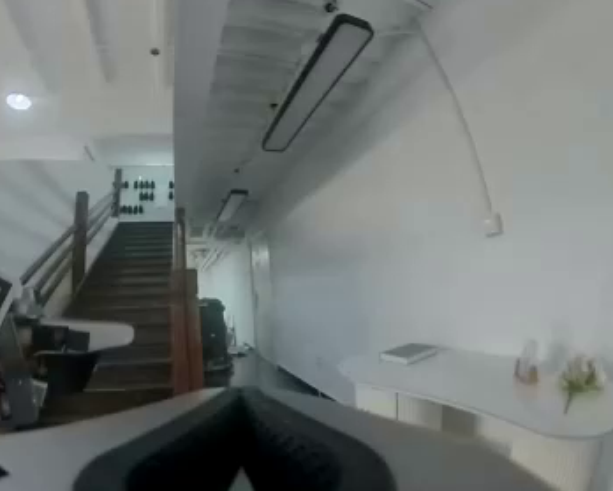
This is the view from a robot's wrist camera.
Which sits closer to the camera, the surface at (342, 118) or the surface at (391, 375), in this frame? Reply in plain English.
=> The surface at (391, 375) is closer.
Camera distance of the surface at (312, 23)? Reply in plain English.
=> About 4.6 ft from the camera.
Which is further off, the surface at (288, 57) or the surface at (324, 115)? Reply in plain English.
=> I'd go with the surface at (324, 115).
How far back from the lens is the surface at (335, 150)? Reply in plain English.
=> Around 7.9 ft.
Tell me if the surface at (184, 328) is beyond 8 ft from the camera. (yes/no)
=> No
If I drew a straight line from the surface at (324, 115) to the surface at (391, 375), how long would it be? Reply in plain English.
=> The distance is about 7.2 ft.
